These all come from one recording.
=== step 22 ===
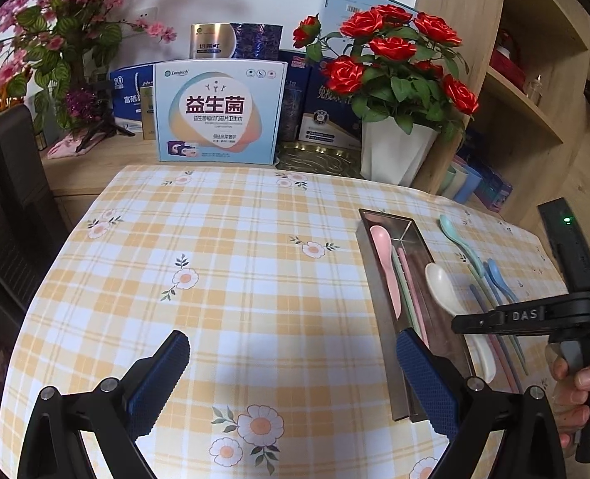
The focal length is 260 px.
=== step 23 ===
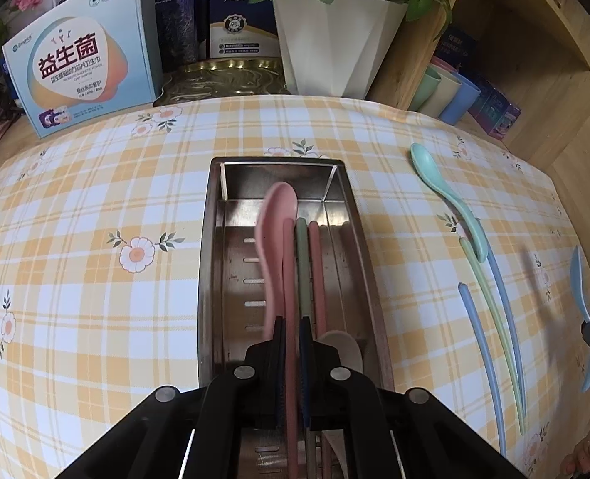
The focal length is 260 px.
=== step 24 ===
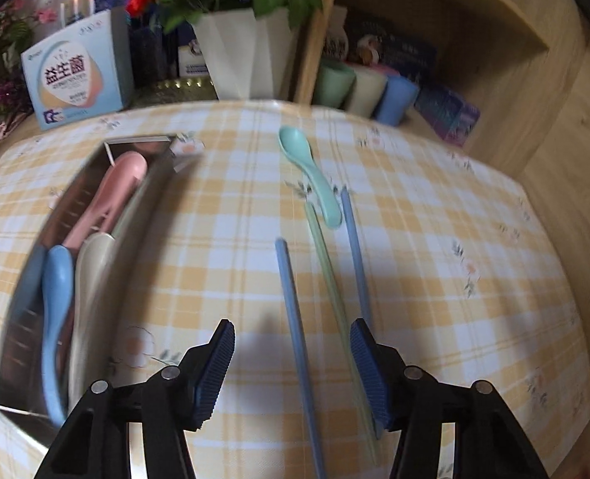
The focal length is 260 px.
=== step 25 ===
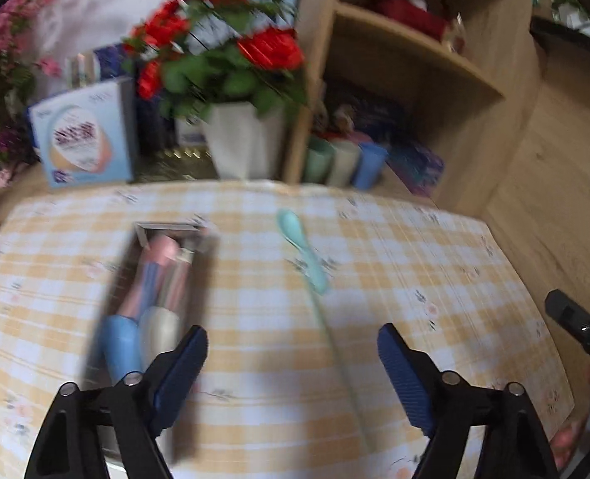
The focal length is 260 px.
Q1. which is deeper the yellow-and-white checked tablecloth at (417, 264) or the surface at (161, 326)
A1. The yellow-and-white checked tablecloth at (417, 264)

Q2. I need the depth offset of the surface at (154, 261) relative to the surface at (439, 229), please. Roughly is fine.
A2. -21 cm

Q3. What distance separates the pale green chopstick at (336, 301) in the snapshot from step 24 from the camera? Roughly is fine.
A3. 18 cm

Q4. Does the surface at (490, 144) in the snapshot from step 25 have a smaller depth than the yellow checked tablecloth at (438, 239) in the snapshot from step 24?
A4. Nope

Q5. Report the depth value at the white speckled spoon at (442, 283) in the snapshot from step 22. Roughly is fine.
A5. 29 cm

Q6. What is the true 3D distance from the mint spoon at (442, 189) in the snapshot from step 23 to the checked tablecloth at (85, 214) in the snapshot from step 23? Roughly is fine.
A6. 36 cm

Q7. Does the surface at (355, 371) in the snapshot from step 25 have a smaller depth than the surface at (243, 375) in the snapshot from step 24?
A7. Nope

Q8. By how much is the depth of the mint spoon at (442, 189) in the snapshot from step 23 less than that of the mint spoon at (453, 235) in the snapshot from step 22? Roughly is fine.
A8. 19 cm

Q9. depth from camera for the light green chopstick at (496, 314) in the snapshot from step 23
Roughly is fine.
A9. 18 cm

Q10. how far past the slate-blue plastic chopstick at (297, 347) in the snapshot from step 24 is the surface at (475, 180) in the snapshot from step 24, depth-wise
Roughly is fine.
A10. 21 cm

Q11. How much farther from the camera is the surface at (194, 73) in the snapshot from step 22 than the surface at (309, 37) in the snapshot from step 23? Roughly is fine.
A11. 17 cm

